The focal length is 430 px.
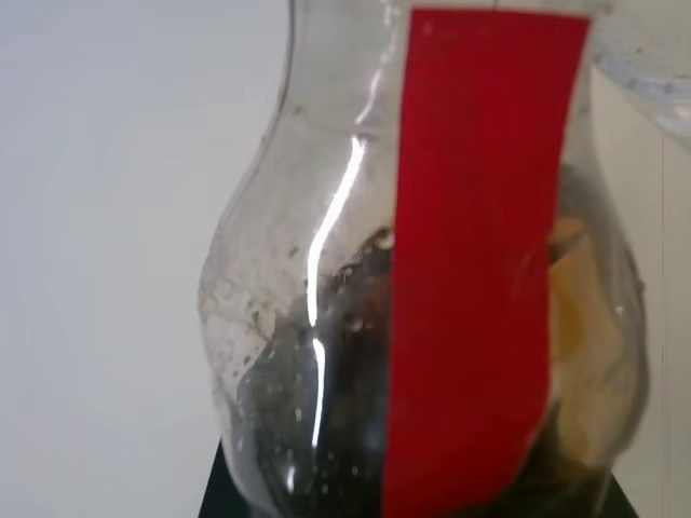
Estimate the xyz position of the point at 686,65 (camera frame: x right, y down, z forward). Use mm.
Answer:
(180, -103, 221)

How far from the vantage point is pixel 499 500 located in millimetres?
77

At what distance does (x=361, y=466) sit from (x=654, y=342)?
0.695ft

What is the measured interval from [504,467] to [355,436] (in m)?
0.025

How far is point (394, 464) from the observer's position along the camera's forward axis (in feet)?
0.220

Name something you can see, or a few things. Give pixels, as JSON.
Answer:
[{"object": "red strip label", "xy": [475, 270]}, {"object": "dark drink", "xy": [323, 433]}]

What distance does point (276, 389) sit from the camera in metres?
0.070

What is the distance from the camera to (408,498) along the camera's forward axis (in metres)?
0.062

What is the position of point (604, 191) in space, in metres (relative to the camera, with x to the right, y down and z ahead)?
(0.130, -0.035, 0.211)

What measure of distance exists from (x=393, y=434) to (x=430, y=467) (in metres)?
0.014

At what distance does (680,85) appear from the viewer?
8.74 inches

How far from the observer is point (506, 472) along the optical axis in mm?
65

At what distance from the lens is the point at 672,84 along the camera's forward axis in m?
0.226

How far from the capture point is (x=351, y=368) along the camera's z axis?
3.23 inches
